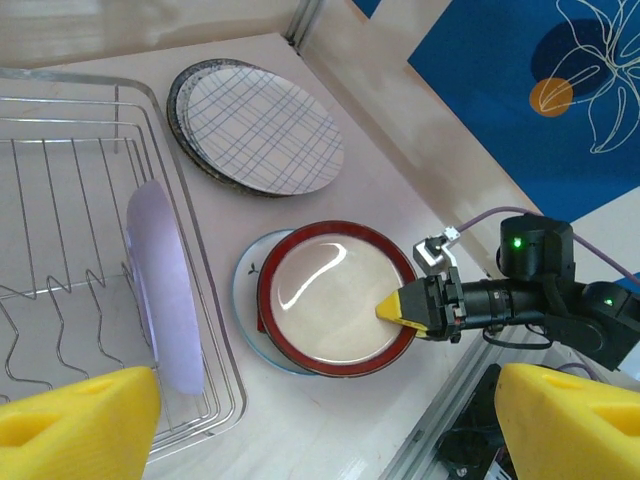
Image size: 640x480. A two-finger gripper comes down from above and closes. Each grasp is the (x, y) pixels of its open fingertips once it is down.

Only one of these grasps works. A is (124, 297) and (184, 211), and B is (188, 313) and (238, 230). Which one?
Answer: A

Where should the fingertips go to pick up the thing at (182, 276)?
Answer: [[131, 283], [192, 271]]

